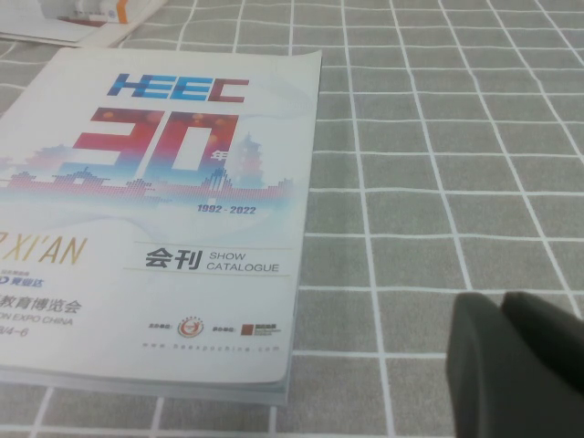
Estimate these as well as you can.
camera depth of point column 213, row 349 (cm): 24.3
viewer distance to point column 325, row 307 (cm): 27.1
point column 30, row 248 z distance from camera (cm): 29.4
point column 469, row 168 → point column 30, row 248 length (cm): 25.7
